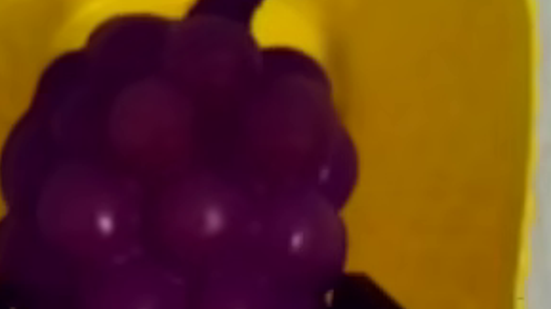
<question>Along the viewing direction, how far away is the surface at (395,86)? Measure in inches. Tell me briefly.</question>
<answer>Relative to the camera, the surface at (395,86) sits at a depth of 11.2 in.</answer>
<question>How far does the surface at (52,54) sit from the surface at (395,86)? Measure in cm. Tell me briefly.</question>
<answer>The straight-line distance between the surface at (395,86) and the surface at (52,54) is 14.1 cm.</answer>
